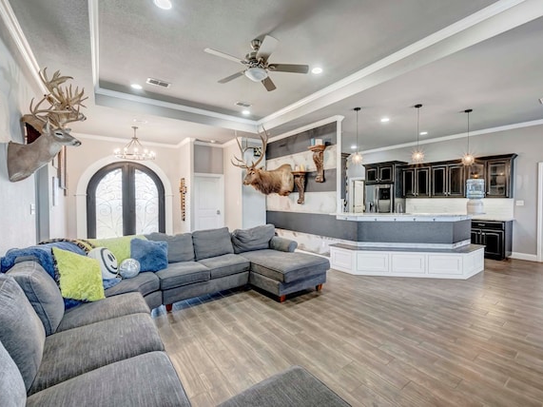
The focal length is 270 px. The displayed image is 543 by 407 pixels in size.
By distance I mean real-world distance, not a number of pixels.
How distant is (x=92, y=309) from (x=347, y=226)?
13.5ft

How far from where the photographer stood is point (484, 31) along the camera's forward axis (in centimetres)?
264

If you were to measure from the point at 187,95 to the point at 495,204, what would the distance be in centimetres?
724

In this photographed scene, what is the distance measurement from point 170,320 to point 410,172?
722cm

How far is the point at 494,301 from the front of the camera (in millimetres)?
3433

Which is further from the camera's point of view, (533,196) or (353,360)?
(533,196)

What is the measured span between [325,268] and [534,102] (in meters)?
4.69

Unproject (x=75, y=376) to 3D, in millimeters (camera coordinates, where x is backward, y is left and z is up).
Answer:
(-1475, 1041, -920)

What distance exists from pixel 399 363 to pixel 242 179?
5.41 meters

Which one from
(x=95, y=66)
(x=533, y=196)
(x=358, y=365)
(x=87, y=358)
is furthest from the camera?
(x=533, y=196)

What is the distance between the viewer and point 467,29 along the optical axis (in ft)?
9.05

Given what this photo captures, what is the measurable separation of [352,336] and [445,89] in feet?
12.4

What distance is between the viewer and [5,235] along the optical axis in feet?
7.98

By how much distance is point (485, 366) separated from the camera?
214cm

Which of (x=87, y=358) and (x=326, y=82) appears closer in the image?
(x=87, y=358)

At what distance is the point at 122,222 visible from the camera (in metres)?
7.15

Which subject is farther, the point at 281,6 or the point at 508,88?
the point at 508,88

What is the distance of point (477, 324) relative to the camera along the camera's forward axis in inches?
111

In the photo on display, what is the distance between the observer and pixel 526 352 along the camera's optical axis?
2314mm

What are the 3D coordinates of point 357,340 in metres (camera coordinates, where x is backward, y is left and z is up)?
(-2.59, -0.84, -1.34)

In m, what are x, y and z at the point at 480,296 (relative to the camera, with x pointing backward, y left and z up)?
(-3.63, -2.94, -1.30)

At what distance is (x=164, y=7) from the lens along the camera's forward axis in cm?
264

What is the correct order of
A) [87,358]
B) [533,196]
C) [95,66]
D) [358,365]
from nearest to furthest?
1. [87,358]
2. [358,365]
3. [95,66]
4. [533,196]
